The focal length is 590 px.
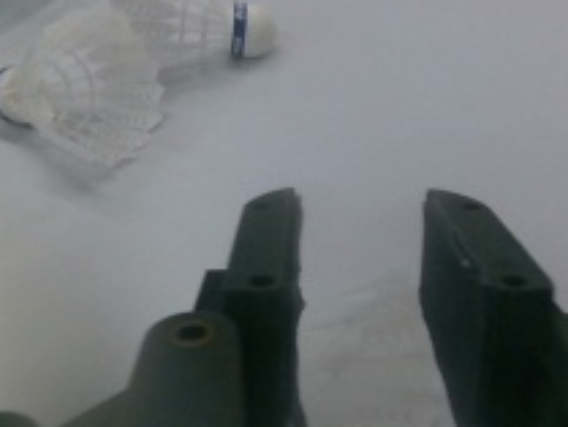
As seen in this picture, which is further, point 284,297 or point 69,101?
point 69,101

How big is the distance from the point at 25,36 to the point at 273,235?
0.990 ft

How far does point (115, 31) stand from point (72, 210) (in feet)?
0.254

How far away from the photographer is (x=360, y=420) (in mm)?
167

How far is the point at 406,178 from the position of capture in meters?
0.230

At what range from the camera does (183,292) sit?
204 millimetres

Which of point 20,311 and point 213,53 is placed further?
point 213,53

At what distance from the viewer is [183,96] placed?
0.282 m

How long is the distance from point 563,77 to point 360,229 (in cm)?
13.2

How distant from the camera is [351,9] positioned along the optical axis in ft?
1.062

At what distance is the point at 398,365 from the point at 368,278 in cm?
3.3

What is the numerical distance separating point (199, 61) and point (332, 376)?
0.596 ft

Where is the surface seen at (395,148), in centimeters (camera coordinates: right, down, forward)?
(4.6, -2.7, 24.2)

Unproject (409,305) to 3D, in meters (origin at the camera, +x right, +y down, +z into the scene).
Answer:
(0.041, 0.030, 0.190)

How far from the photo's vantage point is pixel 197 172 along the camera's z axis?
0.804ft

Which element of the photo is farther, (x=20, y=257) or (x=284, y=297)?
(x=20, y=257)

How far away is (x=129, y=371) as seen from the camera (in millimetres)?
184

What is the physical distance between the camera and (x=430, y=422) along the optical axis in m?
0.164

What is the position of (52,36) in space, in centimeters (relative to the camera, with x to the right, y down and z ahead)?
(-9.0, -6.9, 23.3)

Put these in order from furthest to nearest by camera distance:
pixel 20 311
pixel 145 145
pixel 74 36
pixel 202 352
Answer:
1. pixel 145 145
2. pixel 74 36
3. pixel 20 311
4. pixel 202 352

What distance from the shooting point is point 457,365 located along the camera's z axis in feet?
0.264

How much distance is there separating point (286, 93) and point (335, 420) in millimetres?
158

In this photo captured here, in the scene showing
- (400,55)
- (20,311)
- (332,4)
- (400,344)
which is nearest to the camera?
(400,344)
